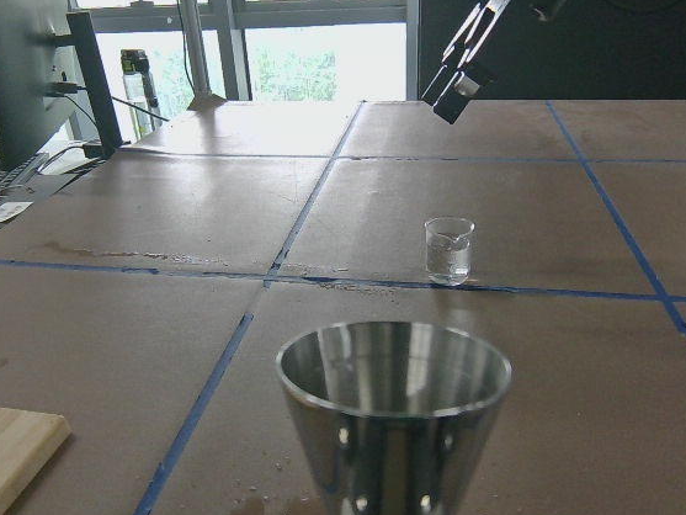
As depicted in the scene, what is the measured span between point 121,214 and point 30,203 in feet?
0.82

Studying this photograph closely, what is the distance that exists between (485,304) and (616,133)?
2.061 ft

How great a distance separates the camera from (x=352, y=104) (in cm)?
129.7

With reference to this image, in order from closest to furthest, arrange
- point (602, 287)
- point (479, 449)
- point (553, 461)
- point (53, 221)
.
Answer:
point (479, 449) → point (553, 461) → point (602, 287) → point (53, 221)

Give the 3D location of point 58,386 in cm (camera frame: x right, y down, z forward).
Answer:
(-23.9, 10.8, 48.0)

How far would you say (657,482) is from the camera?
37.2 cm

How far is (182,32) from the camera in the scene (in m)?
1.24

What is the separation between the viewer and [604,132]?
102.6 cm

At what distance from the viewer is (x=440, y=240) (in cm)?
58.8

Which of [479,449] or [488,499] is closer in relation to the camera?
[479,449]

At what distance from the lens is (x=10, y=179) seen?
1185mm

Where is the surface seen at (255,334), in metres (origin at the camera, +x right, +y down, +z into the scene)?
(-0.082, 0.072, 0.534)

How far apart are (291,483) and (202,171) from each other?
0.66 m

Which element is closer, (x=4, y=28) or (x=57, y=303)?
(x=57, y=303)

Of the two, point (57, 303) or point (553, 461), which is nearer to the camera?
point (553, 461)

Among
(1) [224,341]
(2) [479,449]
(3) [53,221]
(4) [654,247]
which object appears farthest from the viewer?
(3) [53,221]

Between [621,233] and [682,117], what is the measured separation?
0.57 meters

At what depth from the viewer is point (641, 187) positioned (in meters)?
0.80

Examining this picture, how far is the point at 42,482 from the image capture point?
0.39 metres

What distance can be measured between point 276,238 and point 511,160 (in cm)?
43.1

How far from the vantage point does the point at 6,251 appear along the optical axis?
2.309ft

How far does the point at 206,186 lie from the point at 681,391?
67.7 centimetres

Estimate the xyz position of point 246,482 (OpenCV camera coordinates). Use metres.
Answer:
(-0.065, 0.151, 0.385)
